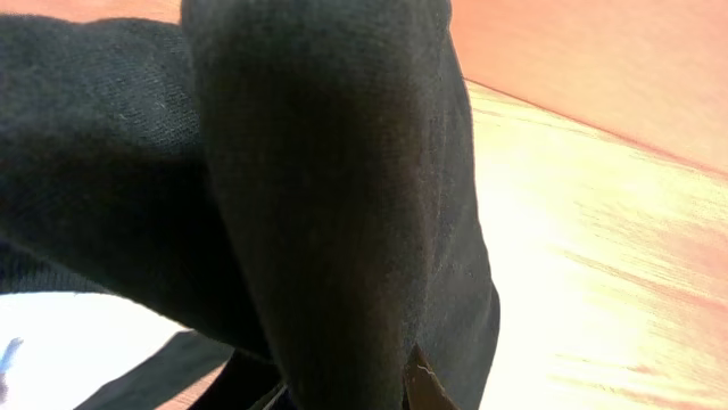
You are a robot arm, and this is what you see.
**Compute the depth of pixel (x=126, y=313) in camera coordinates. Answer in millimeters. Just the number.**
332

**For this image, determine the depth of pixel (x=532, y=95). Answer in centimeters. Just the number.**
44.6

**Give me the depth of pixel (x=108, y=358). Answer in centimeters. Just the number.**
31.9

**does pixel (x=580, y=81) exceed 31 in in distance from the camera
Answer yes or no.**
No

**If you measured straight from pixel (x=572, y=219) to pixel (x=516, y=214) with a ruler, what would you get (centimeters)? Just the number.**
6.8

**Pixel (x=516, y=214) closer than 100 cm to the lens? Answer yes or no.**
Yes

